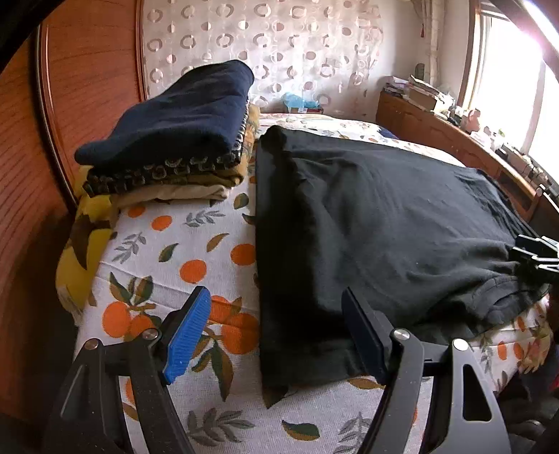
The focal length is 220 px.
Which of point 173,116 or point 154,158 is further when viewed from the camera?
point 173,116

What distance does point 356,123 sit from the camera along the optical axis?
1307 mm

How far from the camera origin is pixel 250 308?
0.128m

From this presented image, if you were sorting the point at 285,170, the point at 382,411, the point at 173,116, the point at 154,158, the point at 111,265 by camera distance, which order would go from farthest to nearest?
the point at 285,170 > the point at 173,116 > the point at 154,158 > the point at 111,265 > the point at 382,411

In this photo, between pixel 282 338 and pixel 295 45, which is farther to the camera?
pixel 295 45

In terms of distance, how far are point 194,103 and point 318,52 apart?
190.2cm

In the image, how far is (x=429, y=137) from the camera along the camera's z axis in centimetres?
132.9

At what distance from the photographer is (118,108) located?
63.3 cm

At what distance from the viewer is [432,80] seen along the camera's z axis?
132.9 cm

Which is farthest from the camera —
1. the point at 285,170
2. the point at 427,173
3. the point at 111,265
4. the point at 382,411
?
the point at 427,173

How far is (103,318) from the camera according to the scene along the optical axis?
0.345ft

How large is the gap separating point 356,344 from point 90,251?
13.49 inches

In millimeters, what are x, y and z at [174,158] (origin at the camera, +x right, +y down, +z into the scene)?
(-85, -57, 162)

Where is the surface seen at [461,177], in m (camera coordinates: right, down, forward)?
(0.355, -0.100, 0.319)

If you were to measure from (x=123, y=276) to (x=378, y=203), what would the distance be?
0.229 m

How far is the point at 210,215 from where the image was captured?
184 mm

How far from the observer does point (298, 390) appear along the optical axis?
95 millimetres

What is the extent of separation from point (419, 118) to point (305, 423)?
197.1 centimetres

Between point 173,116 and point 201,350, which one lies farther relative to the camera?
point 173,116

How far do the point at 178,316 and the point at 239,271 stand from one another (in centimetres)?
6.8

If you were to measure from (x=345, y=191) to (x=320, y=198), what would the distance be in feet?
0.096

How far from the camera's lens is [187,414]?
0.252 feet

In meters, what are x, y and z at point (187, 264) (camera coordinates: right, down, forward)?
(-0.064, 0.026, 0.146)
